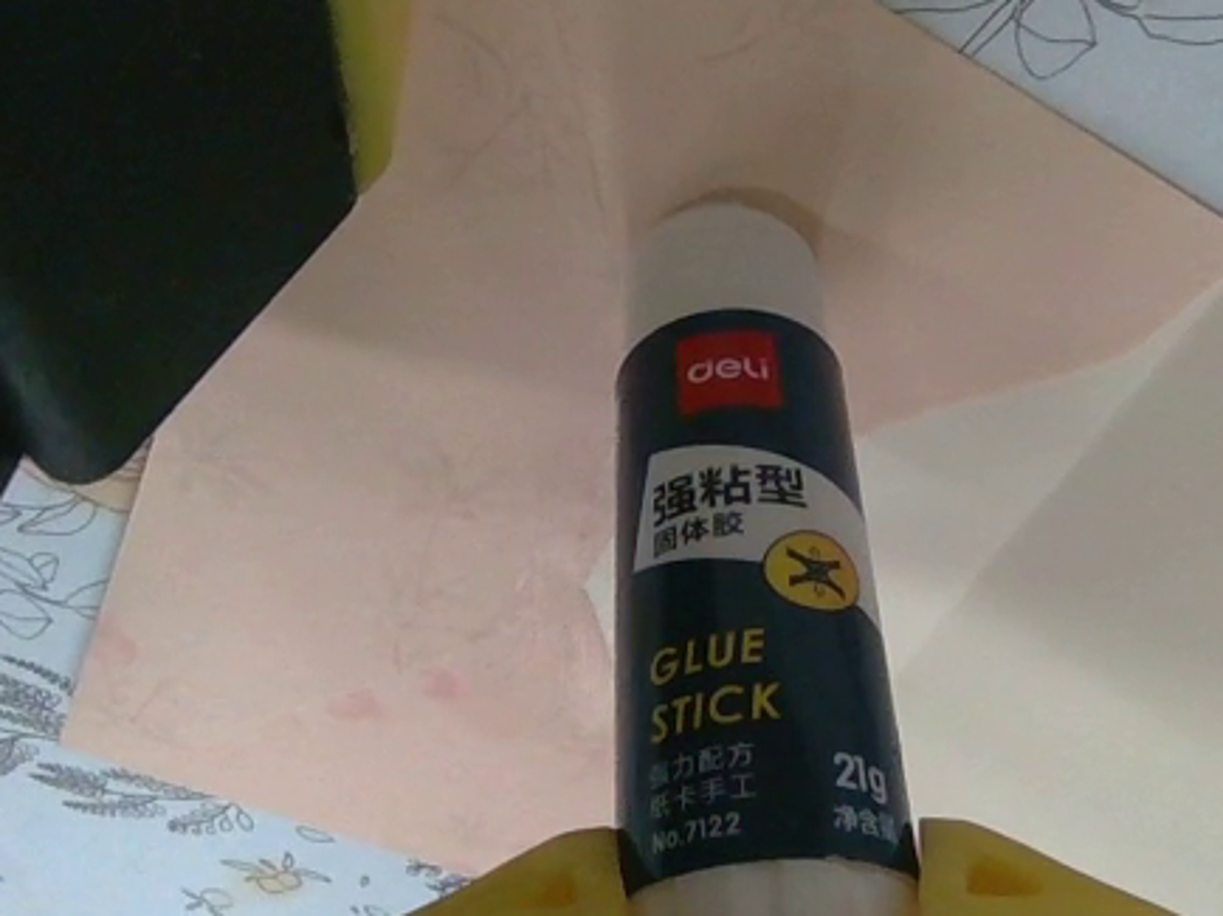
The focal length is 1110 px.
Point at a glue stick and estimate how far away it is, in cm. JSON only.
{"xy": [765, 830], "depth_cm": 7.9}
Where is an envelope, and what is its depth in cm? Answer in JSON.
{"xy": [353, 641], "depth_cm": 17.3}
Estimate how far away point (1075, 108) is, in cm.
12.5
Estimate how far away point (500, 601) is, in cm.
16.7
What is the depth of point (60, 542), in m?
0.165
